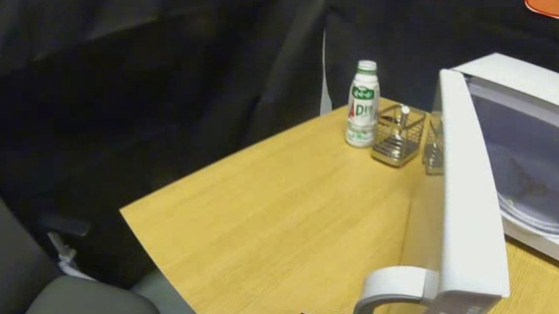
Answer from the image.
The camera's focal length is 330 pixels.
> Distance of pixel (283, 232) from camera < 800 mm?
yes
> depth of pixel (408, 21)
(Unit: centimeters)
86.3 cm, roughly.
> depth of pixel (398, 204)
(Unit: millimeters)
Approximately 511 mm.
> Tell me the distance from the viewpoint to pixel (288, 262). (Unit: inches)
Roughly 16.6 in from the viewpoint.
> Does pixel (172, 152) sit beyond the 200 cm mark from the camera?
no
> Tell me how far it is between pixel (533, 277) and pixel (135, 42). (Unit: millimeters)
Best guess: 995 mm.
